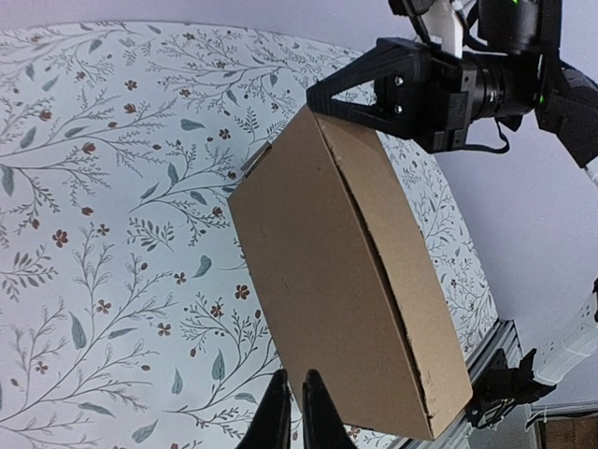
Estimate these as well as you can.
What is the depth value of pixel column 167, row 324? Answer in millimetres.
roughly 280 millimetres
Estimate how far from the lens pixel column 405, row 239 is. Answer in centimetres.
roughly 21.2 centimetres
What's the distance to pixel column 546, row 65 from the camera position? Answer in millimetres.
roughly 187 millimetres
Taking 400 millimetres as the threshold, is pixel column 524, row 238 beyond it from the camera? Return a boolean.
true
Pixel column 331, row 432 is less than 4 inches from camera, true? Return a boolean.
true
